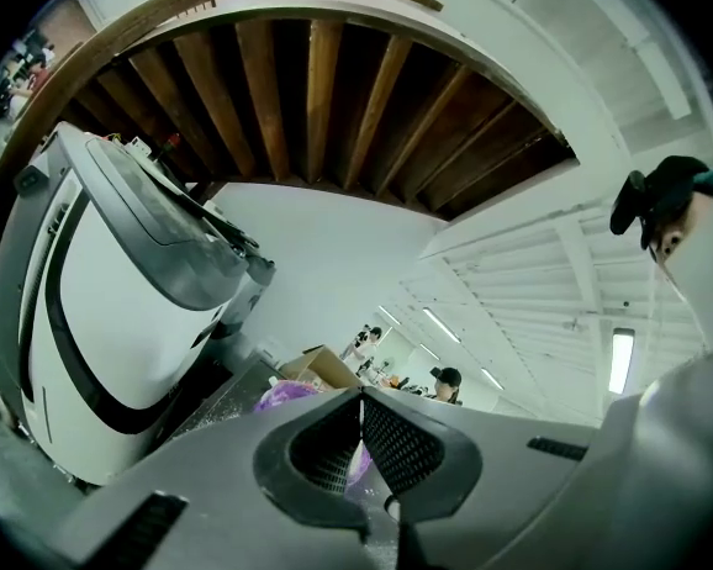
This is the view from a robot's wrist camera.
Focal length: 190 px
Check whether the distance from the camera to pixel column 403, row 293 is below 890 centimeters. Yes
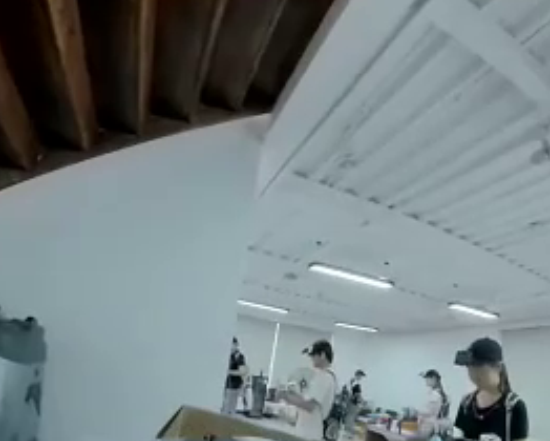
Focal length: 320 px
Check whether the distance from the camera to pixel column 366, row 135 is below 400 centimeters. Yes
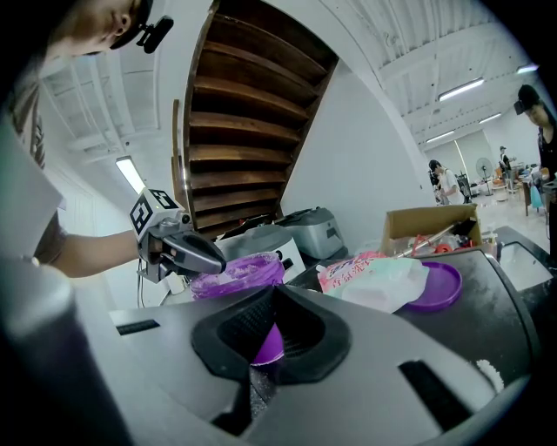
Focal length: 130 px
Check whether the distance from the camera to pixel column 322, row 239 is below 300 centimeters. Yes
